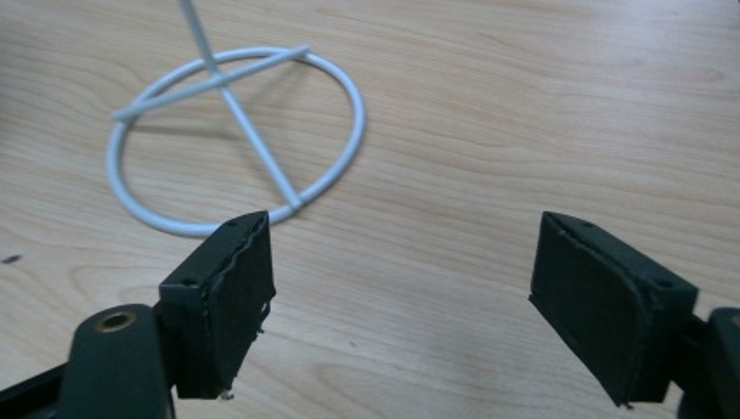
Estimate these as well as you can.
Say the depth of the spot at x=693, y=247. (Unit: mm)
152

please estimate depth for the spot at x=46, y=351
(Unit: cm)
14.1

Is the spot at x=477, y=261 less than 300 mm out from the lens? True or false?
true

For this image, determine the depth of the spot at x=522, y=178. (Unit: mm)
174

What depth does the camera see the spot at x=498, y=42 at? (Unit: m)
0.233

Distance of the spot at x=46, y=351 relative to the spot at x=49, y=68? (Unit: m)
0.195

